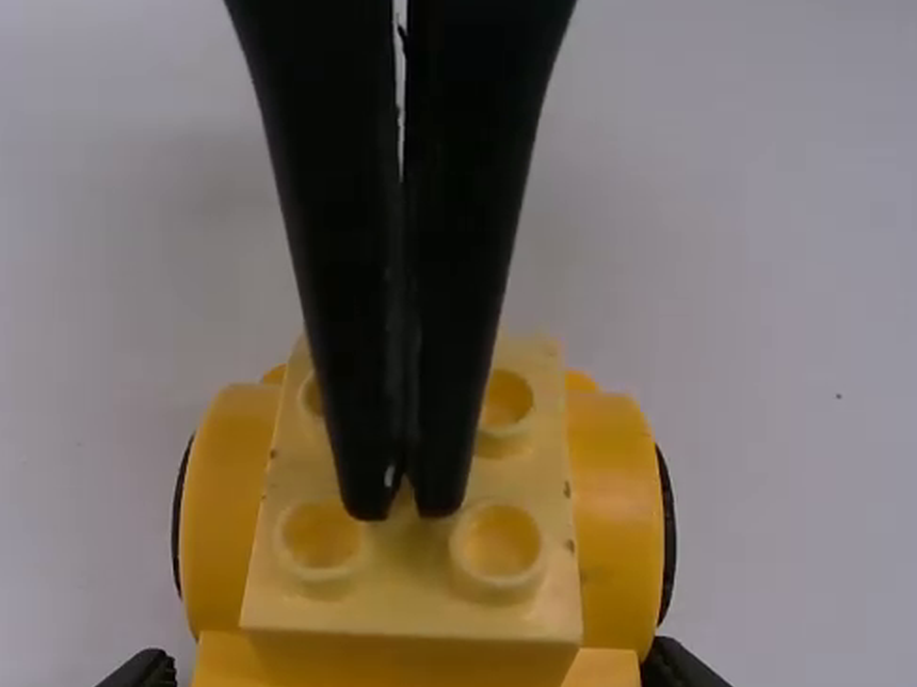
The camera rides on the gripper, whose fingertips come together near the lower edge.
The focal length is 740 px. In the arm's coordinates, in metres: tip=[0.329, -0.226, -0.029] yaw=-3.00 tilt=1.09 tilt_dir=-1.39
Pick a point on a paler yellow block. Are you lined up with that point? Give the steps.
Paler yellow block: pixel (413, 591)
Spot straight below the gripper: (404, 685)
Offset right in the picture ≈ 0.004 m
Offset up in the picture ≈ -0.001 m
Picture right, in the arm's axes = (cos(yaw), sin(yaw)) = (cos(-3.00), sin(-3.00)) = (-0.990, -0.141)
Picture up, in the arm's axes = (-sin(yaw), cos(yaw)) = (0.141, -0.990)
Move = offset right × picture right + offset up × picture up = 0.004 × (-0.990, -0.141) + (-0.001) × (0.141, -0.990) = (-0.004, 0.000) m
New position = tip + move = (0.329, -0.226) + (-0.004, 0.000) = (0.325, -0.226) m
Length of the move = √((-0.004)² + 0.000²) = 0.004 m
Lined up (within 0.02 m)? 0.004 < 0.02, so yes
